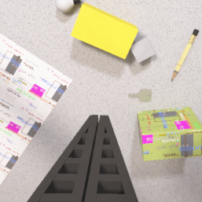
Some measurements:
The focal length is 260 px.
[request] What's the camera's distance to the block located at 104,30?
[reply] 0.394 m
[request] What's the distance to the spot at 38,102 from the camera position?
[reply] 0.499 m
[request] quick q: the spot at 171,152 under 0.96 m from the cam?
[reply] yes
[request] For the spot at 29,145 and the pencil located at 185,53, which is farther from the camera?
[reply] the spot at 29,145
